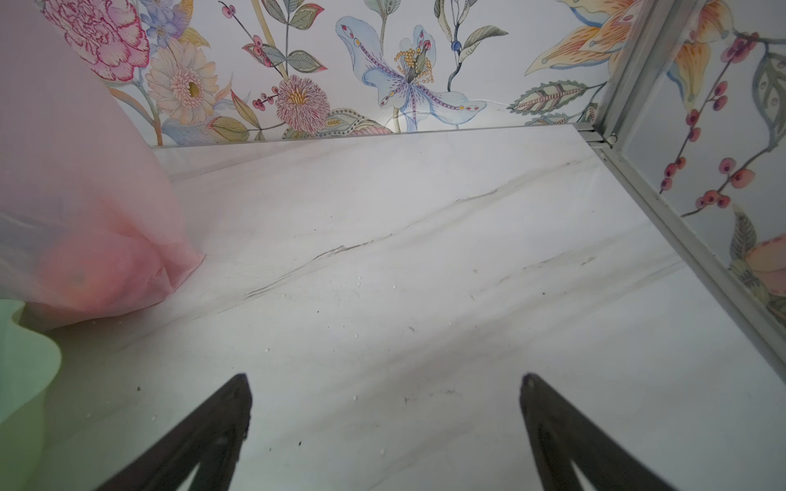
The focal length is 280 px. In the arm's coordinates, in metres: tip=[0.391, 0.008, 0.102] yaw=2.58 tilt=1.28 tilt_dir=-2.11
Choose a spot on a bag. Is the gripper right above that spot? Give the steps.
Bag: pixel (76, 203)
Going straight down, the gripper lands at: (394, 452)
Offset right in the picture ≈ -0.208 m
Offset up in the picture ≈ 0.117 m
Picture right, in the arm's axes = (cos(yaw), sin(yaw)) = (cos(2.58), sin(2.58)) = (-0.846, 0.533)
Picture up, in the arm's axes = (-sin(yaw), cos(yaw)) = (-0.533, -0.846)
Move = offset right × picture right + offset up × picture up = -0.208 × (-0.846, 0.533) + 0.117 × (-0.533, -0.846) = (0.114, -0.210) m
Goal = tip + move = (0.391, 0.008) + (0.114, -0.210) = (0.505, -0.202) m
Distance to move = √(0.114² + (-0.210)²) = 0.239 m
Lined up (within 0.02 m)? 0.239 ≥ 0.02, so no
